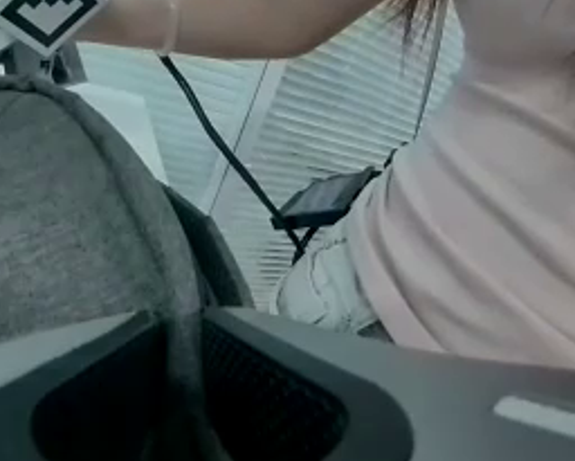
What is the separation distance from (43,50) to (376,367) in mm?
255

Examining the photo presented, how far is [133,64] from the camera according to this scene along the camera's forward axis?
1.449ft

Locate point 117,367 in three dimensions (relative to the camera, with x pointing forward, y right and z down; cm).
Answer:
(8.0, -4.1, 3.7)

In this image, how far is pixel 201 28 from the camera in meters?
0.258

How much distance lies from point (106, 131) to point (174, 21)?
7.06 inches

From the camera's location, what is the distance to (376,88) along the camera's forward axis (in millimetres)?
689

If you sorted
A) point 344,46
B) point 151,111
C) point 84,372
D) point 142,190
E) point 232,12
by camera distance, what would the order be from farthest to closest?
1. point 344,46
2. point 151,111
3. point 232,12
4. point 142,190
5. point 84,372

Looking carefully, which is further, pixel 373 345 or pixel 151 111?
pixel 151 111

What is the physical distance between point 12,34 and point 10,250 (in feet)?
0.486

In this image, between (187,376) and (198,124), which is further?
(198,124)

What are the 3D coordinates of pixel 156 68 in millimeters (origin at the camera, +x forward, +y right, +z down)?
(463, -200, -255)

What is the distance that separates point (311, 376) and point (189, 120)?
21.51 inches

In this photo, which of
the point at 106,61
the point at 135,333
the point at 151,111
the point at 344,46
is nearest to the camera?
the point at 135,333

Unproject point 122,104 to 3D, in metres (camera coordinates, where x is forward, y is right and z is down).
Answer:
(0.398, -0.220, -0.168)

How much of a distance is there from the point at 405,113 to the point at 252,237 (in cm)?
45.2

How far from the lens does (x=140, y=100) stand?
0.434 metres

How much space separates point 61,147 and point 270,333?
12.8 cm

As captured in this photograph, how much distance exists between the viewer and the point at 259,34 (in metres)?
0.279

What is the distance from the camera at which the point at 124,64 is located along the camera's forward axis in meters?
0.435

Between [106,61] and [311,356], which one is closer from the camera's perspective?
[311,356]

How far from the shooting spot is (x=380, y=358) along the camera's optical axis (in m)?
0.084

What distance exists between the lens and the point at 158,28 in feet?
0.797

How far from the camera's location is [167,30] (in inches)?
9.76
